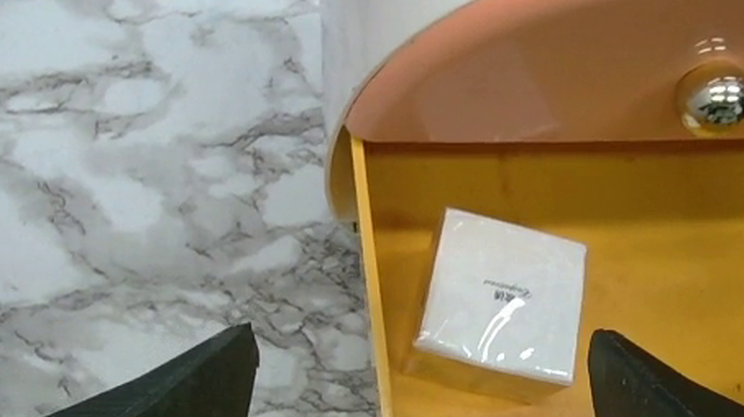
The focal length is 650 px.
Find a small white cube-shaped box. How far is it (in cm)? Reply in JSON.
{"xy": [505, 296], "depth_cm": 23.1}
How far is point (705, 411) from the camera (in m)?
0.094
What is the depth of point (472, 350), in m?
0.222
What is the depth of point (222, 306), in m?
0.359
